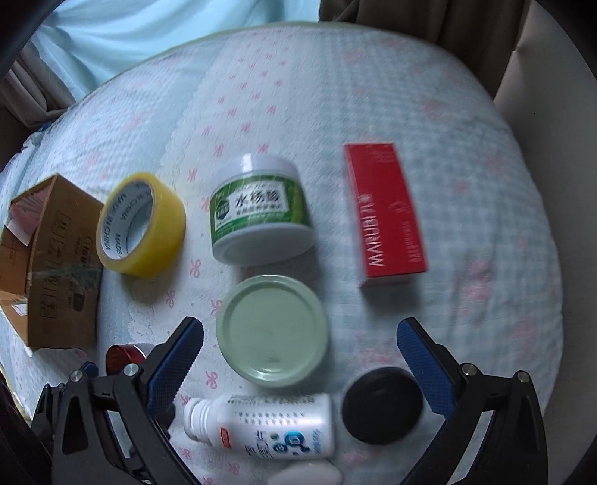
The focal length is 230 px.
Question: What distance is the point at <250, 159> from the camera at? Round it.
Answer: 5 inches

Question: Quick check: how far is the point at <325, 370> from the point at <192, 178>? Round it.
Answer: 8 inches

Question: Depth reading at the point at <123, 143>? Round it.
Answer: 9 inches

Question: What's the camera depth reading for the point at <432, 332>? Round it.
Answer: 6 inches

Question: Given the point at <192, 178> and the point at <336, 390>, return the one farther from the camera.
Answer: the point at <192, 178>

